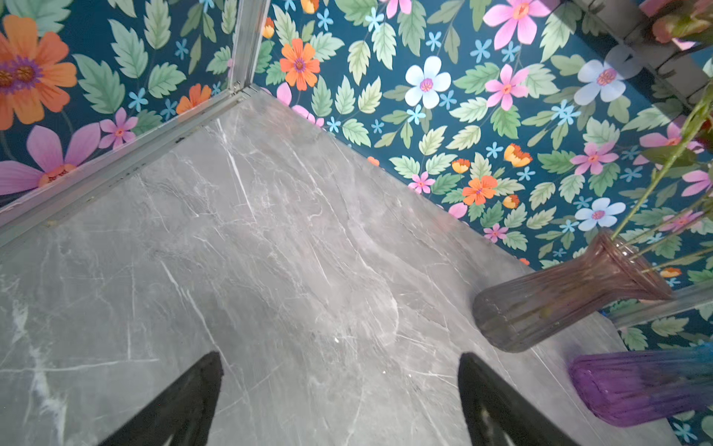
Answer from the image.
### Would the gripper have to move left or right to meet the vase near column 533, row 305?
right

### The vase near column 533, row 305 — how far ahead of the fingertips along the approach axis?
8.7 in

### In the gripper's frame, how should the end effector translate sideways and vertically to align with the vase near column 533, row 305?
right: 11.3 in and down: 7.3 in

